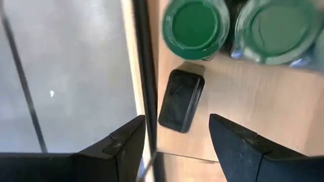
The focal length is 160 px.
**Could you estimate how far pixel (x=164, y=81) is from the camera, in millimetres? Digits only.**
228

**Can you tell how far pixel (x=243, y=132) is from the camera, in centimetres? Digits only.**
7.5

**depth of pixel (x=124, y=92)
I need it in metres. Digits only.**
0.306

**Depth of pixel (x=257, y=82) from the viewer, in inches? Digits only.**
7.9

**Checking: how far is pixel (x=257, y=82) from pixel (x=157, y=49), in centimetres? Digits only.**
13.6

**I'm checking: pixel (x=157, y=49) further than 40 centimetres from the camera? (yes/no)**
no

